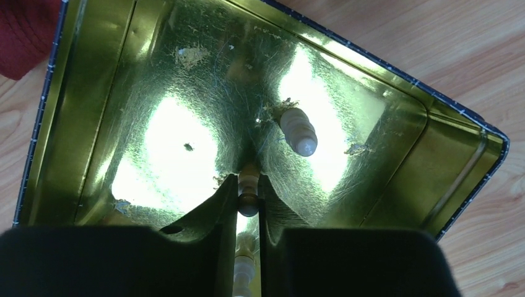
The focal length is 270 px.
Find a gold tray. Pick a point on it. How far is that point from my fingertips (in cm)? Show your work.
Where the fingertips would meet: at (249, 182), depth: about 14.9 cm
Gold tray: at (176, 72), depth: about 14.1 cm
Ahead = object depth - fingertip depth = 14.1 - 14.9 = -0.8 cm
Right of the fingertips: about -3.9 cm
Down from the fingertips: about -5.9 cm
Total distance = sqrt(ahead^2 + right^2 + down^2) = sqrt((-0.8)^2 + (-3.9)^2 + (-5.9)^2) = 7.1 cm
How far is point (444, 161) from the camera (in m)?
0.130
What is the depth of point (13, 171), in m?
0.160
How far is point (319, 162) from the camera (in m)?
0.159
